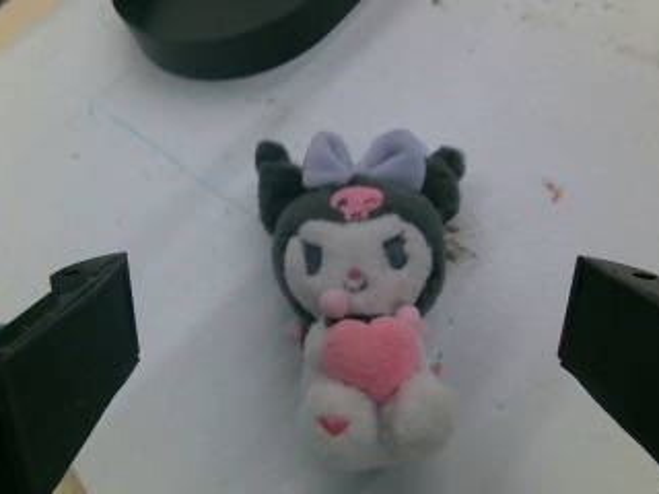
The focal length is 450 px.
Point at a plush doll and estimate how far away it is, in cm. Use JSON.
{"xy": [355, 217], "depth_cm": 15.6}
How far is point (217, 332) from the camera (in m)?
0.203
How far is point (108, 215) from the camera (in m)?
0.241
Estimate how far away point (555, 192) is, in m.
0.200
